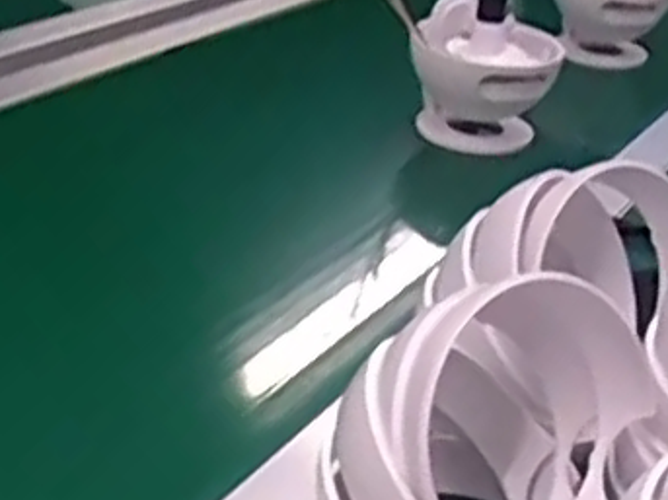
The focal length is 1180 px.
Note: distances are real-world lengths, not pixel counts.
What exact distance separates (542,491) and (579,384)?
0.177ft

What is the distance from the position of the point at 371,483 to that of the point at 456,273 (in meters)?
0.150

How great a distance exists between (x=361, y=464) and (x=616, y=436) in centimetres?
12.8

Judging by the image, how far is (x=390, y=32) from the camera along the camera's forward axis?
2.996 feet

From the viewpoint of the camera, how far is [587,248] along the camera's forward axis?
603 mm

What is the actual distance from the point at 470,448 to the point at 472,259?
87 mm

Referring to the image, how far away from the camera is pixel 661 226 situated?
591 millimetres

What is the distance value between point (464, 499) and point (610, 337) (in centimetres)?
11.1

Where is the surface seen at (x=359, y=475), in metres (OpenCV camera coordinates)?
(0.009, 0.083, 0.428)

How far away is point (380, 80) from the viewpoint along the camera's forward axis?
0.930m

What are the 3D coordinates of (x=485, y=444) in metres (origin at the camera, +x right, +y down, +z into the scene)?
(0.067, 0.086, 0.511)

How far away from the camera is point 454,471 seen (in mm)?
525

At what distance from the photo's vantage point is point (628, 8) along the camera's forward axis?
113.9 cm

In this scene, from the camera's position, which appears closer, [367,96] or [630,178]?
[630,178]

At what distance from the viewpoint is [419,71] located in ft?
3.083

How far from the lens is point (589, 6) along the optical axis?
1166mm

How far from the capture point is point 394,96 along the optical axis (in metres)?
0.938

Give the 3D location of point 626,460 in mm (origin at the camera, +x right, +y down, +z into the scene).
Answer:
(127, 91, 501)

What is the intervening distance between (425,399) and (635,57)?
854 mm
